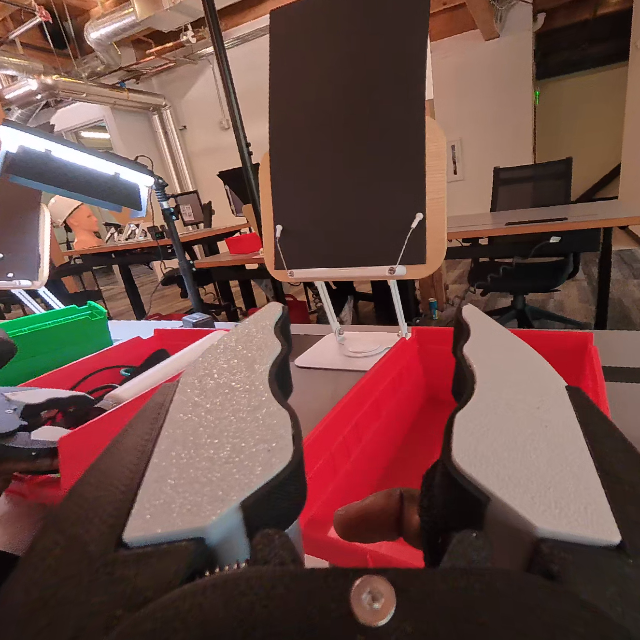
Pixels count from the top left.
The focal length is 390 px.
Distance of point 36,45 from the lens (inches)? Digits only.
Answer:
199.8
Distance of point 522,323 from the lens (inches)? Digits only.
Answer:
84.6
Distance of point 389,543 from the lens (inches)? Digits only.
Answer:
10.3
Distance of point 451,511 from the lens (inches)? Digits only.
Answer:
2.8
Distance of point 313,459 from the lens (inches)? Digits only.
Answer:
12.3
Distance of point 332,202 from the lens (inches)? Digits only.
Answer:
25.4
